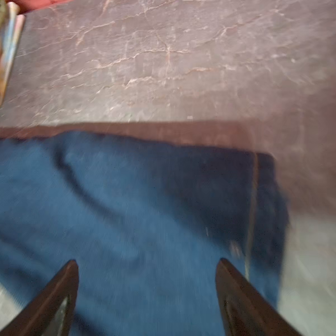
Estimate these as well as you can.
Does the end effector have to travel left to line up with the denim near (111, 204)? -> yes
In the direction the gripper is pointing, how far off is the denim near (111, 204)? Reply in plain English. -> 9.8 centimeters.
